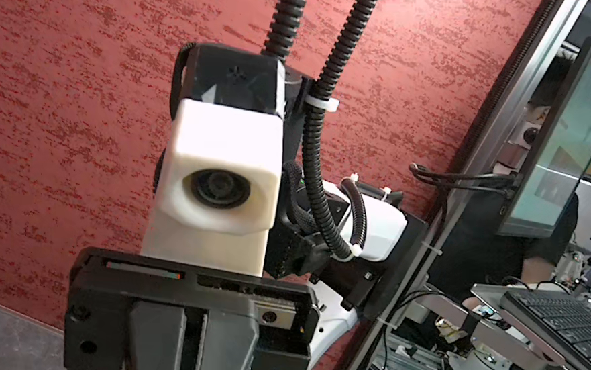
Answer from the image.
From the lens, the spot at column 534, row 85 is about 29 inches away.
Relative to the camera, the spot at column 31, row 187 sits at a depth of 28 inches.
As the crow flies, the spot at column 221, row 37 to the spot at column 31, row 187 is 15 inches.
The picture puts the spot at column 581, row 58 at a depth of 22 inches.
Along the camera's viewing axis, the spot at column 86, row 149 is 28 inches out.
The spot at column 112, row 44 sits 26 inches from the camera.
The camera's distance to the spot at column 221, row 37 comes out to 27 inches.
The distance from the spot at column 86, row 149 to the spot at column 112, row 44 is 6 inches.
